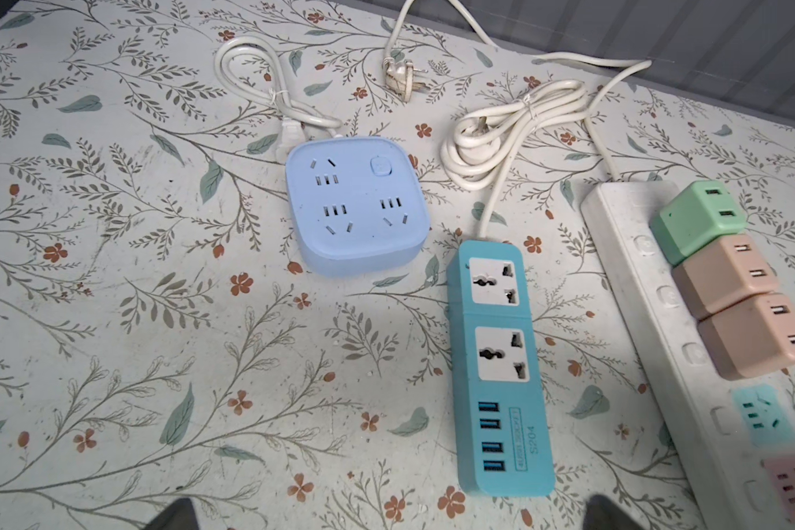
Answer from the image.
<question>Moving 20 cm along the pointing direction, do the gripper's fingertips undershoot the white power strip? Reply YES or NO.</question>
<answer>NO</answer>
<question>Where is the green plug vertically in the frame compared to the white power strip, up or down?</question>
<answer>up</answer>
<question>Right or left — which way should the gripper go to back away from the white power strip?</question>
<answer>left</answer>
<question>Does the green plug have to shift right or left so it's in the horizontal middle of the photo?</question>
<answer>left</answer>
